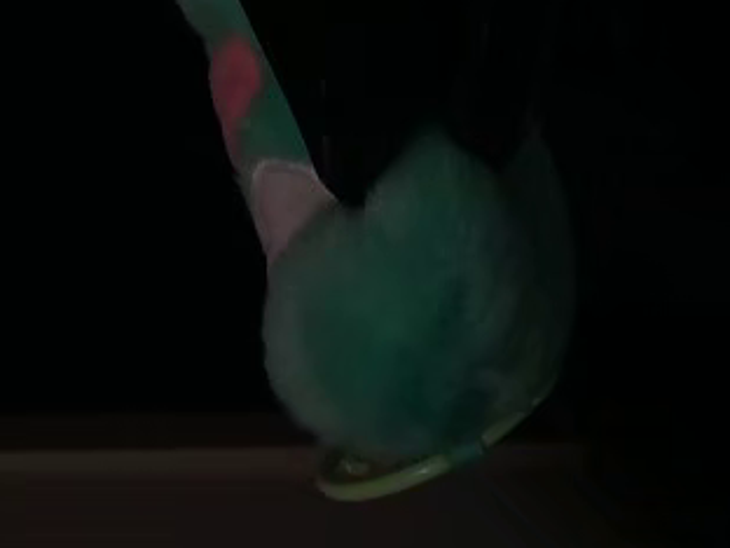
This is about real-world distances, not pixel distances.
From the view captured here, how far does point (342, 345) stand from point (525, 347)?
1.7 centimetres

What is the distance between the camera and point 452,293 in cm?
8.5

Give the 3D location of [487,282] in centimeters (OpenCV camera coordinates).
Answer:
(1.1, 0.1, 8.5)

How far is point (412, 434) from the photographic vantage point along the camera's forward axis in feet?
0.299

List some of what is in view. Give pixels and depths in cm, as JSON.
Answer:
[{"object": "teal fluffy keychain", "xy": [408, 312], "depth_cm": 8.6}]

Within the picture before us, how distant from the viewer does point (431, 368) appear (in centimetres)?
8.8

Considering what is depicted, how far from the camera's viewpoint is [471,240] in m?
0.083

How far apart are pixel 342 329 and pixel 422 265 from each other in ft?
0.033

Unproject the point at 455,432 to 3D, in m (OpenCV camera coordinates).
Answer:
(0.009, 0.016, 0.092)

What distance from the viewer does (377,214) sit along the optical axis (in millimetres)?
83

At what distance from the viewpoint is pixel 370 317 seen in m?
0.086

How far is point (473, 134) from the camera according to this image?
8.5cm

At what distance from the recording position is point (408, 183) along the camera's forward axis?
0.082 meters

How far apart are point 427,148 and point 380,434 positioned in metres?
0.029

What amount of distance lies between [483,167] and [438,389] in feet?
0.072
